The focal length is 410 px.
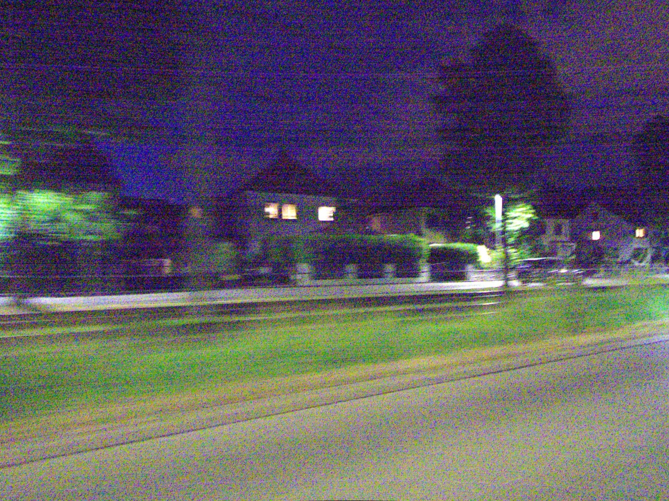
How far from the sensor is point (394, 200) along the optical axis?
145 ft

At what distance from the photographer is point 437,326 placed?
6224 millimetres

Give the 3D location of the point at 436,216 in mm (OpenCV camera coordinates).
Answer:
(10139, -3316, 40522)

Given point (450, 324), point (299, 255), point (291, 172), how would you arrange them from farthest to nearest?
1. point (291, 172)
2. point (299, 255)
3. point (450, 324)

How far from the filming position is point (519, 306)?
23.9 ft

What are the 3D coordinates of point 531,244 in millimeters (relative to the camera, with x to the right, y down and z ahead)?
(16809, -476, 34367)

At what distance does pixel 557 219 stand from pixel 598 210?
14926mm

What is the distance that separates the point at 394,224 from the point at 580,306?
34869mm

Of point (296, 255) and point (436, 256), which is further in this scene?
point (436, 256)

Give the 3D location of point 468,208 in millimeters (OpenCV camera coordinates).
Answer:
(11885, -3545, 35974)

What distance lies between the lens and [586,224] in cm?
6049

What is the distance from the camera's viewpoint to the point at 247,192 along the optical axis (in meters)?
31.6

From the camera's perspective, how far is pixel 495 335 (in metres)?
6.48

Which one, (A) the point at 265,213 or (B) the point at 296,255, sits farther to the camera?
(A) the point at 265,213

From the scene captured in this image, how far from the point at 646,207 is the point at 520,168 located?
18.1m

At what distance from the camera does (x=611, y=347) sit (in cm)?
636

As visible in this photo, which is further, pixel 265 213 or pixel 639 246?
pixel 639 246

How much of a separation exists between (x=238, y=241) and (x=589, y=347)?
2750 cm

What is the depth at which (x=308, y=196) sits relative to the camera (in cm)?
3397

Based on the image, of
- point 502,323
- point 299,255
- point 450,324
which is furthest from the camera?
point 299,255

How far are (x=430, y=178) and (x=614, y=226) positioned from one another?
32321 mm

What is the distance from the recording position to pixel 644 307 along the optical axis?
914 centimetres

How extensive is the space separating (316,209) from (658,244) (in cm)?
5654
